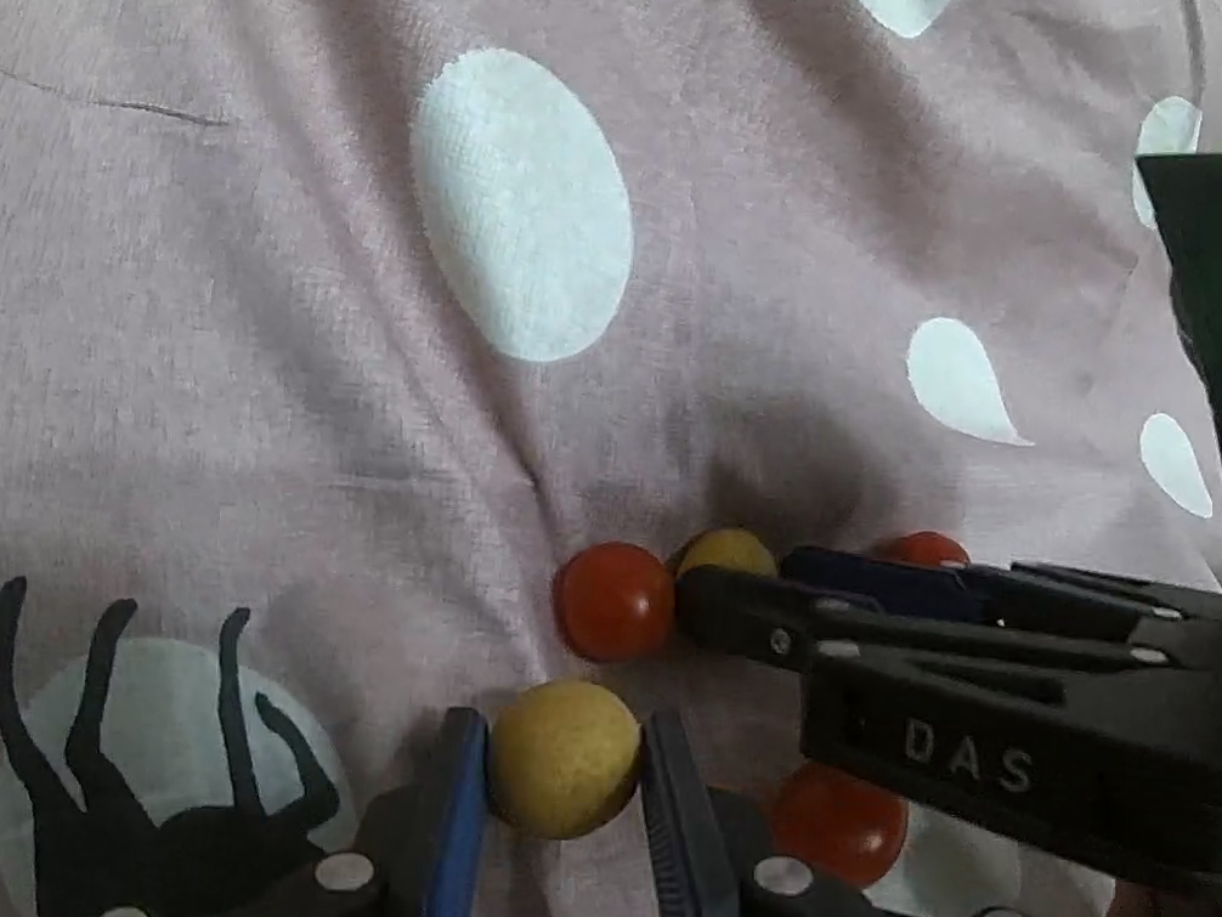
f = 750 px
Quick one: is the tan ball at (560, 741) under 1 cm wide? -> No.
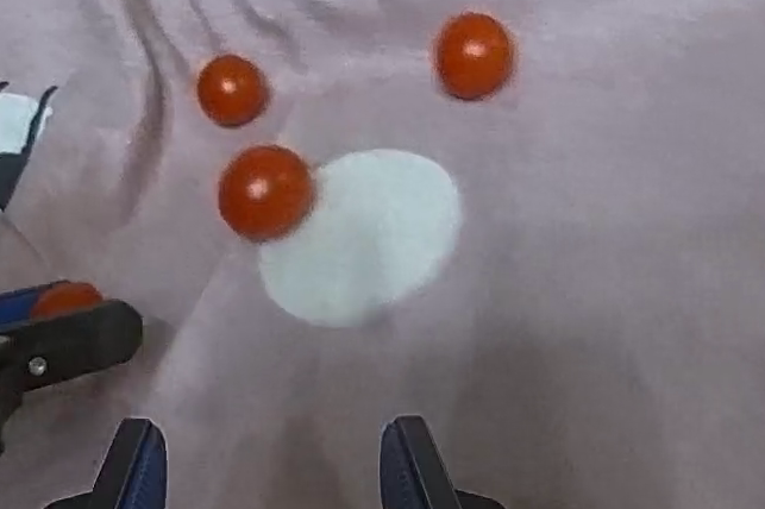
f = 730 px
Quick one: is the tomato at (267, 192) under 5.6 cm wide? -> Yes.
